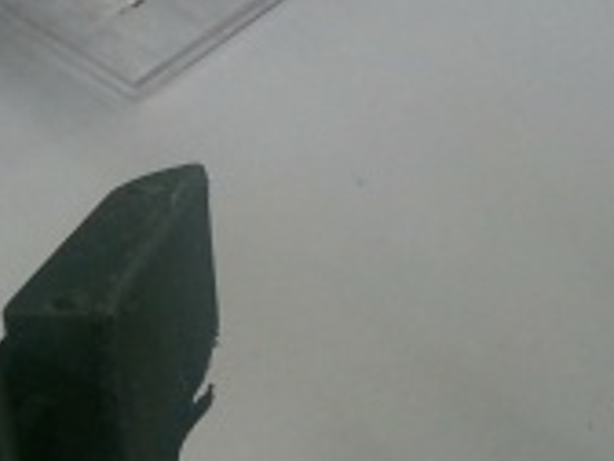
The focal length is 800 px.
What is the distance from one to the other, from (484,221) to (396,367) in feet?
0.17

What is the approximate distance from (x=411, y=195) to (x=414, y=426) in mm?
72

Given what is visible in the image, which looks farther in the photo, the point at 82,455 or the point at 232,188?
the point at 232,188

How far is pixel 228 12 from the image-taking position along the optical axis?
0.30m

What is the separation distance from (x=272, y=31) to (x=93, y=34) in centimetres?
6.9

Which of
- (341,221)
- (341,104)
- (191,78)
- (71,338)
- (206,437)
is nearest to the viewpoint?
(71,338)

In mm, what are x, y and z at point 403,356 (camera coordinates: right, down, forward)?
(24, 31, 196)

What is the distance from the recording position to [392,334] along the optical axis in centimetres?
20.0

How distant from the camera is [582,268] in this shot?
0.20 metres

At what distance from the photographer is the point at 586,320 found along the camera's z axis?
0.630 feet

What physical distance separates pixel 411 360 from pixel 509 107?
0.313 ft

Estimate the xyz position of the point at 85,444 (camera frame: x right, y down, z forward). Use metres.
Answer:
(-0.020, 0.019, 0.075)

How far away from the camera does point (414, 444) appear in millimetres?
180

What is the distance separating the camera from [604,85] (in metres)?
0.24

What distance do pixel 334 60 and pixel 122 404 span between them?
21.7 centimetres

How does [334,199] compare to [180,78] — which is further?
[180,78]

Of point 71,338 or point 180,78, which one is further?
point 180,78

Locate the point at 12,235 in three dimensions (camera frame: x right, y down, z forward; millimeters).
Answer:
(-87, 2, 248)

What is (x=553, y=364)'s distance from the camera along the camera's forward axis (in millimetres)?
186

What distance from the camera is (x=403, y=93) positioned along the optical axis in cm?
25.9

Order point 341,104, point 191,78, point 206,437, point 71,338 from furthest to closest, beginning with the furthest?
1. point 191,78
2. point 341,104
3. point 206,437
4. point 71,338

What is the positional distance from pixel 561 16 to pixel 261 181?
0.400 ft

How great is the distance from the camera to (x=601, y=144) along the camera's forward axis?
0.751 feet
